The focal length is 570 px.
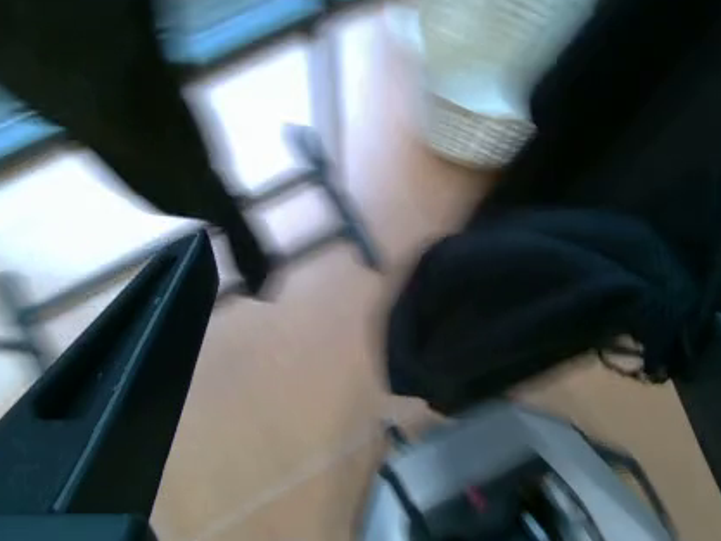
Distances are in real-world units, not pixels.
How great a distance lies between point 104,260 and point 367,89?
2.351 ft

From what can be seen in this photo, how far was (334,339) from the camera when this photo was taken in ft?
4.010

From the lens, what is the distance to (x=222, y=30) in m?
1.311

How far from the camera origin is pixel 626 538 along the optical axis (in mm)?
882

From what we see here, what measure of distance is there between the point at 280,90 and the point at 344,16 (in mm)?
265

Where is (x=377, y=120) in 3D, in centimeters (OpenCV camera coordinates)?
(4.2, -36.0, 134.0)

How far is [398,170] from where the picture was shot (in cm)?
131.0

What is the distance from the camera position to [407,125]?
1.337 meters

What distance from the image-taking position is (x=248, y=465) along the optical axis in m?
1.160

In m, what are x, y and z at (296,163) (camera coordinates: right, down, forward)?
(-0.146, -0.248, 1.302)

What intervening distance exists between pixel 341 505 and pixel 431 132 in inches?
31.68

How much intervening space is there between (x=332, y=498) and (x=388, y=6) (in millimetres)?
1175

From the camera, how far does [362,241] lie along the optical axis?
4.143 ft

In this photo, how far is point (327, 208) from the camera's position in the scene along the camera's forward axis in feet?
4.208

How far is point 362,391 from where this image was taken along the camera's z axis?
3.926 feet

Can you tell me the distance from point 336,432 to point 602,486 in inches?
20.58

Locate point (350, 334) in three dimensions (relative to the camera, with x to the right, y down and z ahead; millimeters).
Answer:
(-22, 137, 1224)

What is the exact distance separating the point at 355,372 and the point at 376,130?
0.567 meters
